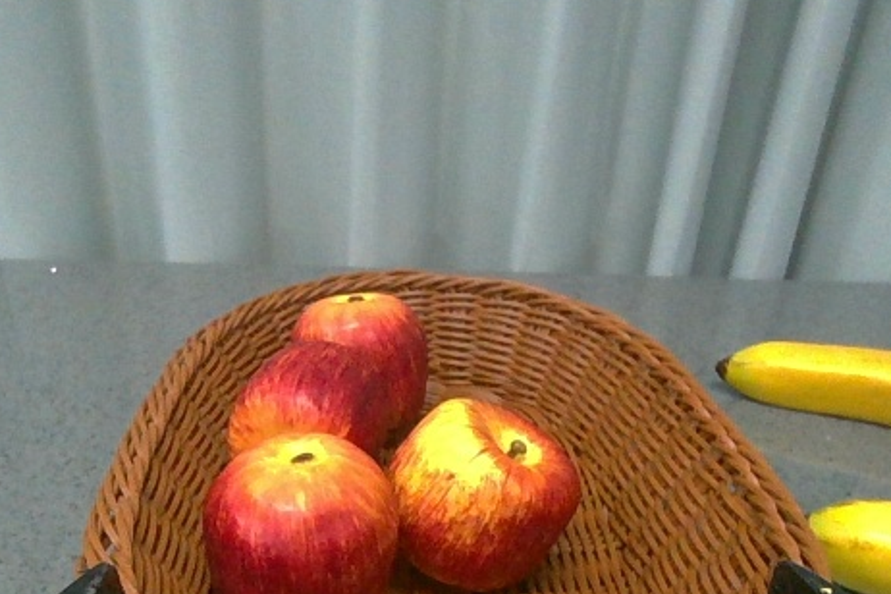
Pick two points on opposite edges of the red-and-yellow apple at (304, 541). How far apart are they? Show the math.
Actual span ≈ 6.2 cm
Endpoints: (205, 541), (396, 541)
Apparent span = 396 − 205 = 191 px
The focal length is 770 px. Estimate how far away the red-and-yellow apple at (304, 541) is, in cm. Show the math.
Depth = focal length × actual span / apparent span = 770 × 6.2 / 191 = 25.0 cm
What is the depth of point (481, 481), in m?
0.26
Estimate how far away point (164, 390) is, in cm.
32.5
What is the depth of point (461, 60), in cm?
60.6
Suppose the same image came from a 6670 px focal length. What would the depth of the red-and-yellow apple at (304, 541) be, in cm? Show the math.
Depth = focal length × actual span / apparent span = 6670 × 6.2 / 191 = 216.5 cm
